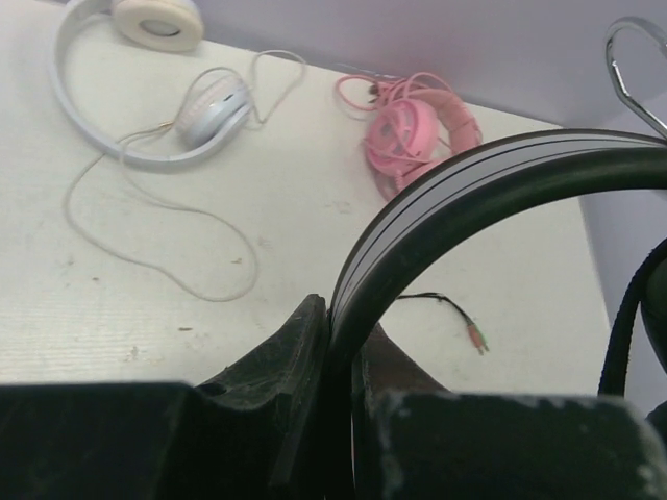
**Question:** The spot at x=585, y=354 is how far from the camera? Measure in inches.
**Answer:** 28.6in

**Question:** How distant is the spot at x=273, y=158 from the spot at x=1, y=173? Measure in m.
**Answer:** 0.274m

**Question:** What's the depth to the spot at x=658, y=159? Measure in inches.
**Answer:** 3.2in

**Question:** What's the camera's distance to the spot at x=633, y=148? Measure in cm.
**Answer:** 8.3cm

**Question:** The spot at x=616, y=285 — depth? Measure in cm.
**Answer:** 81.5cm

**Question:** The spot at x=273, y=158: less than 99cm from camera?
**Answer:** yes

